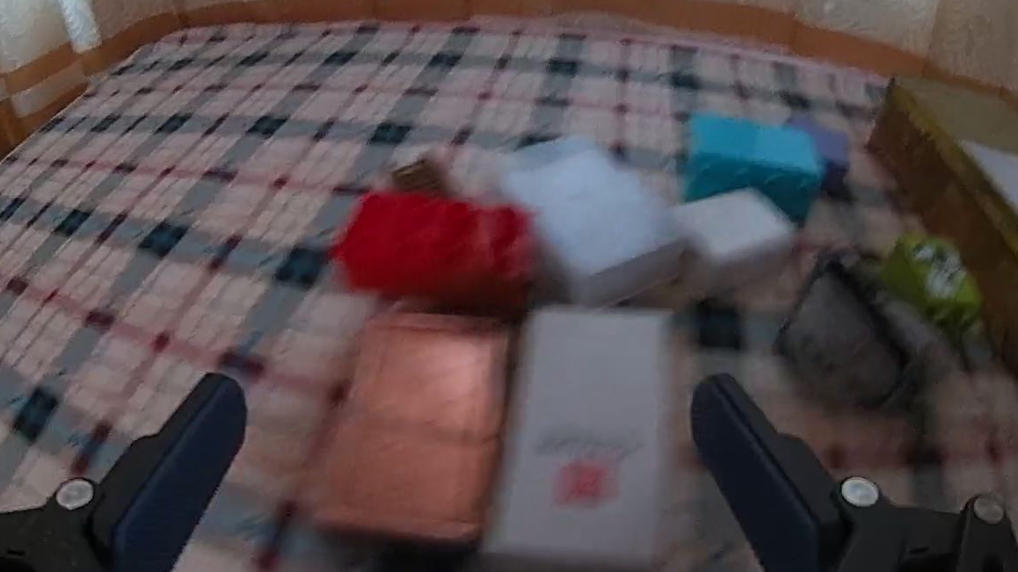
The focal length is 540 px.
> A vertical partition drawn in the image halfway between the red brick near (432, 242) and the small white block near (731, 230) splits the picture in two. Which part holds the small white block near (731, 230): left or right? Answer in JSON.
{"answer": "right"}
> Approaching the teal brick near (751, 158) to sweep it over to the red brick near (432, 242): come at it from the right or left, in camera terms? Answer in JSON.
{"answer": "right"}
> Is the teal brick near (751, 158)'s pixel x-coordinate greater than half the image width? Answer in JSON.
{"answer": "yes"}
